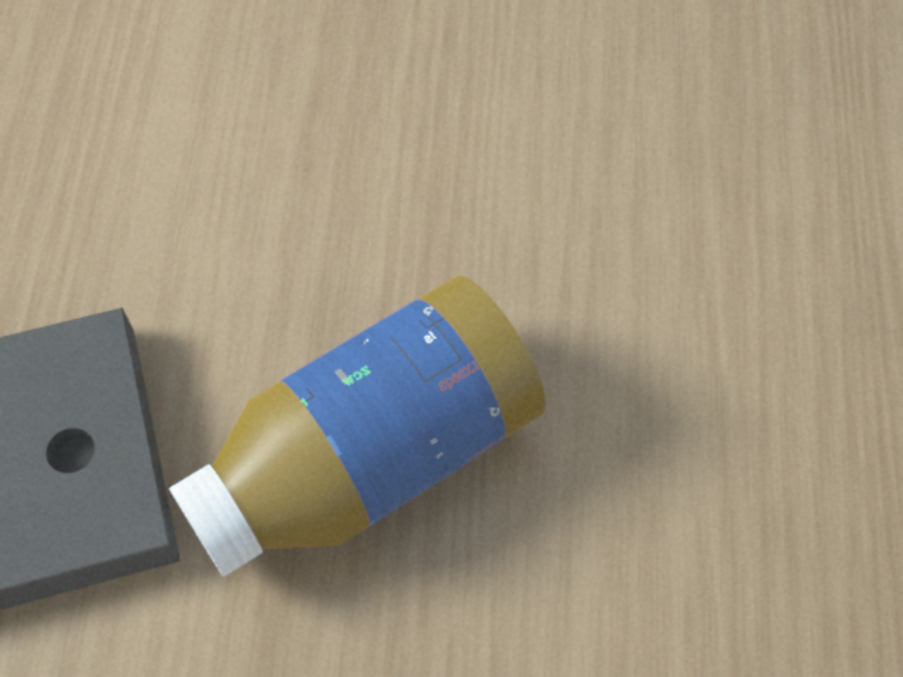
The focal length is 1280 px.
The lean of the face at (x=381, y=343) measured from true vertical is 62°.
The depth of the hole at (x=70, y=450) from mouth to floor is 8 millimetres.
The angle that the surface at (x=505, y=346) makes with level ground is 23°.
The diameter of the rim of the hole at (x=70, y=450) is 15 millimetres.
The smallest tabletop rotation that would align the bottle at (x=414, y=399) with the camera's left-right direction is 34°.
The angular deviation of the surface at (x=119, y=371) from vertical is 90°.
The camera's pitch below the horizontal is 64°.
